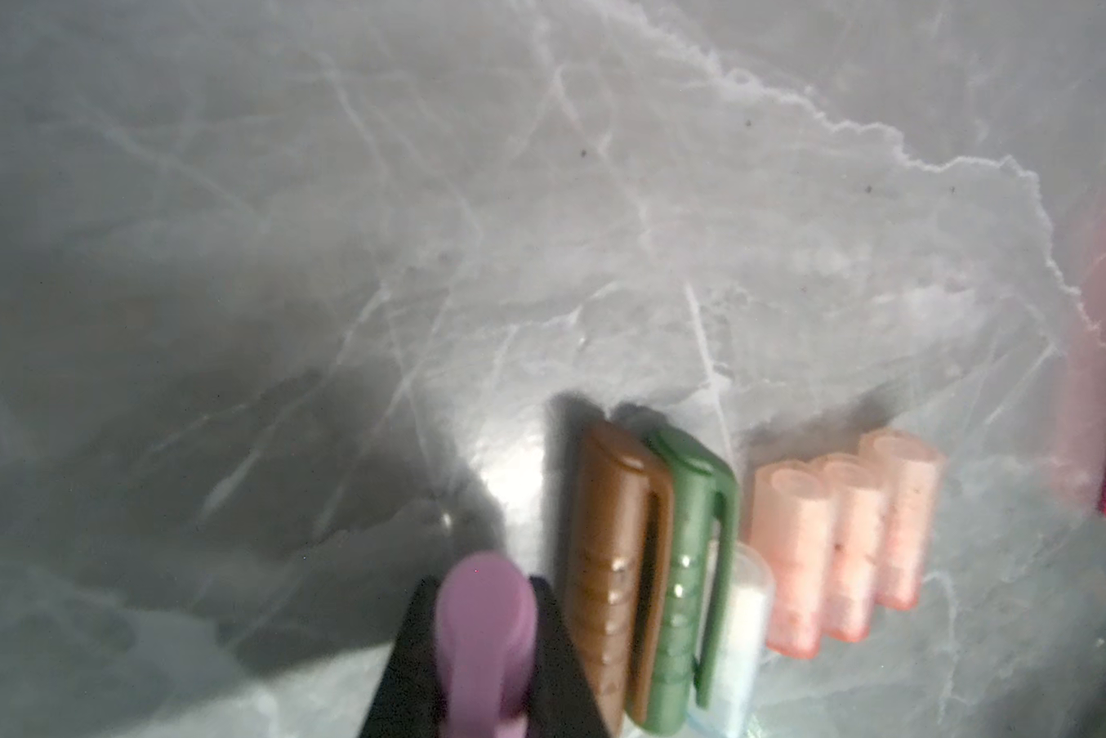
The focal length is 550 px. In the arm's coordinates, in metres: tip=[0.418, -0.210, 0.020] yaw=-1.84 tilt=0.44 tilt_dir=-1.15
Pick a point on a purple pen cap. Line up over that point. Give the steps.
Purple pen cap: pixel (486, 617)
Where the gripper would land: (483, 616)
Offset right in the image ≈ -0.006 m
Offset up in the image ≈ 0.014 m
Image right, in the arm's axes = (cos(yaw), sin(yaw)) = (cos(-1.84), sin(-1.84)) = (-0.266, -0.964)
Image up, in the arm's axes = (-sin(yaw), cos(yaw)) = (0.964, -0.266)
Move = offset right × image right + offset up × image up = -0.006 × (-0.266, -0.964) + 0.014 × (0.964, -0.266) = (0.015, 0.002) m
New position = tip + move = (0.418, -0.210) + (0.015, 0.002) = (0.433, -0.208) m
Distance to move = √(0.015² + 0.002²) = 0.015 m
Lined up to begin with (within 0.02 m)? 0.015 < 0.02, so yes
